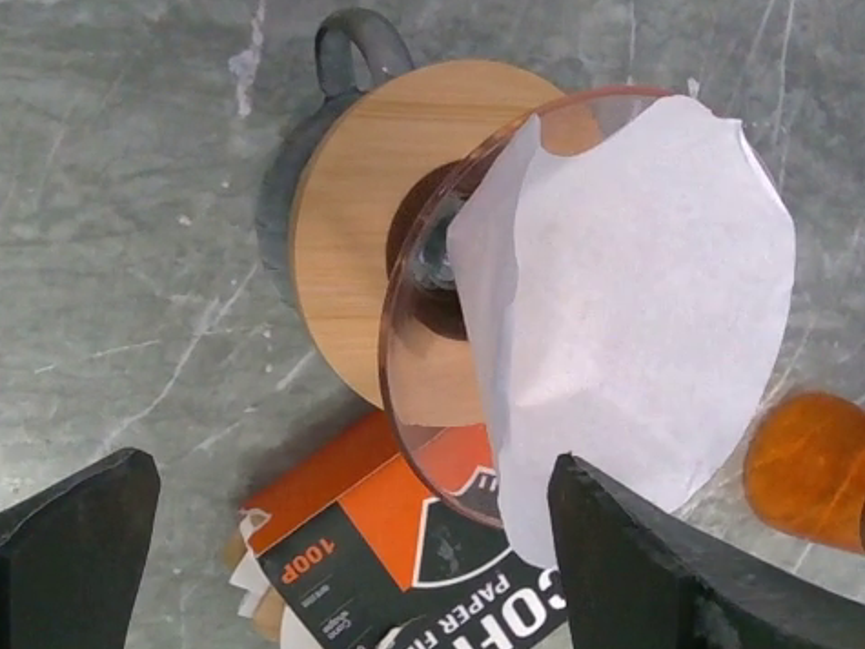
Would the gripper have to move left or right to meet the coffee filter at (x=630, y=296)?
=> right
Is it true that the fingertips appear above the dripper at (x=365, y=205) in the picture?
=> no
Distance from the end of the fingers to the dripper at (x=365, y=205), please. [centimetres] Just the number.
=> 11.8
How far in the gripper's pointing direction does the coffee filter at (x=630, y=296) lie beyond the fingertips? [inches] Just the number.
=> 1.7
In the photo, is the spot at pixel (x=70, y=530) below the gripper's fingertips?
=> yes
